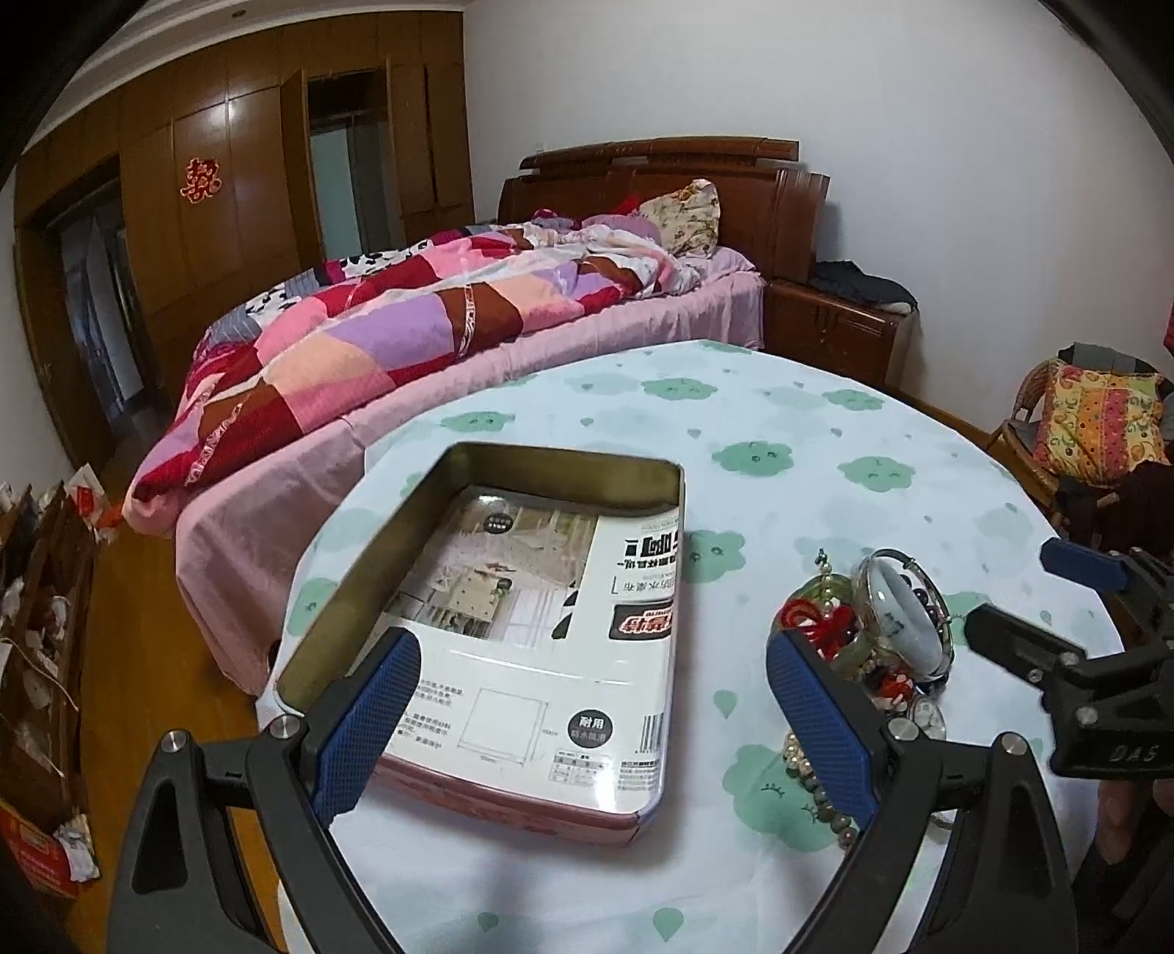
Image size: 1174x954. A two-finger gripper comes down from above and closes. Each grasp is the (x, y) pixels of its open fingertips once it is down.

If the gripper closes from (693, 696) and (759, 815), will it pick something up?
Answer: No

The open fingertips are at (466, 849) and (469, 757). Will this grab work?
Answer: Yes

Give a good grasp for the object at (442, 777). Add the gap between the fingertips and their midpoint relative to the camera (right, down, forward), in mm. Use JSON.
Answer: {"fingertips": [[506, 771], [516, 859]], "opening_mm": 35, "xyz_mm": [-29, 109, 131]}

